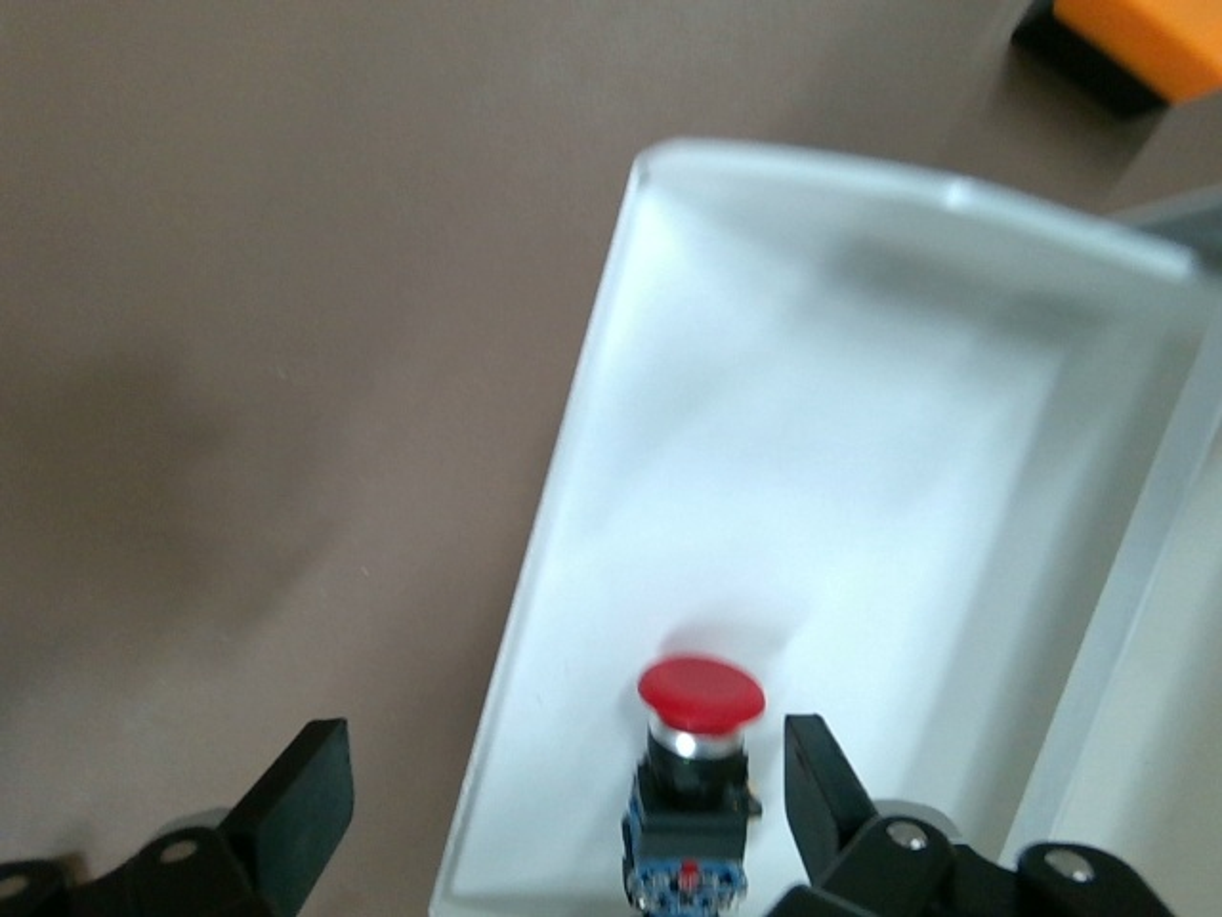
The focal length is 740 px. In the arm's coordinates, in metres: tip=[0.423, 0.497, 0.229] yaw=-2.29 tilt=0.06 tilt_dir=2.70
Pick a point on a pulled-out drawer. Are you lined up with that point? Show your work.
Pulled-out drawer: at (629, 440)
Spot straight below the gripper: (575, 608)
Error right in the image: about 0.017 m
Error up in the image: about 0.055 m
Image right, in the arm's axes = (cos(yaw), sin(yaw)) = (cos(-2.29), sin(-2.29)) = (-0.659, -0.752)
Image up, in the arm's axes = (-sin(yaw), cos(yaw)) = (0.752, -0.659)
Move = error right * image right + error up * image up = 0.017 * (-0.659, -0.752) + 0.055 * (0.752, -0.659) = (0.030, -0.049) m
New position = tip + move = (0.423, 0.497) + (0.030, -0.049) = (0.453, 0.448) m
Distance to move = sqrt(0.030^2 + (-0.049)^2) = 0.057 m
Lined up (within 0.02 m)? 0.057 >= 0.02, so no
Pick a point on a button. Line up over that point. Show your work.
Button: at (697, 774)
Spot straight below the gripper: (575, 608)
Error right in the image: about 0.036 m
Error up in the image: about -0.041 m
Image right, in the arm's axes = (cos(yaw), sin(yaw)) = (cos(-2.29), sin(-2.29)) = (-0.659, -0.752)
Image up, in the arm's axes = (-sin(yaw), cos(yaw)) = (0.752, -0.659)
Move = error right * image right + error up * image up = 0.036 * (-0.659, -0.752) + (-0.041) * (0.752, -0.659) = (-0.055, 0.000) m
New position = tip + move = (0.423, 0.497) + (-0.055, 0.000) = (0.368, 0.497) m
Distance to move = sqrt((-0.055)^2 + 0.000^2) = 0.055 m
Already lined up (within 0.02 m)? 0.055 >= 0.02, so no
